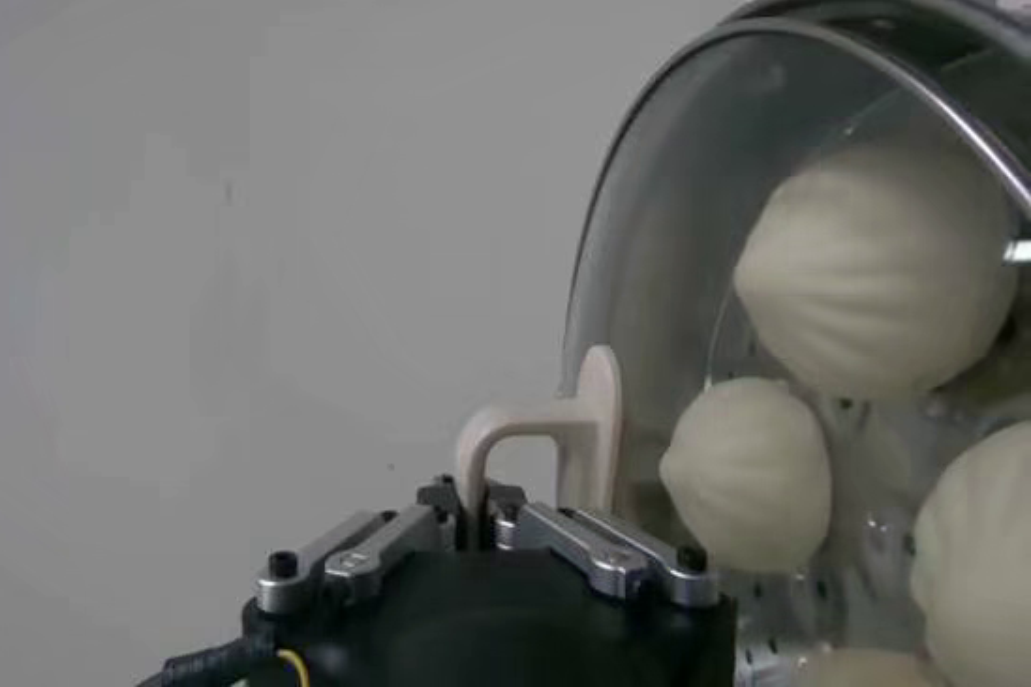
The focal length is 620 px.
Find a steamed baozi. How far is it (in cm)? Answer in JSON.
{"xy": [744, 470], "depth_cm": 22.7}
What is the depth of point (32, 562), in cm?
53.7
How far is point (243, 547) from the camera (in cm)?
53.5
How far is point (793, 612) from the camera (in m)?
0.25
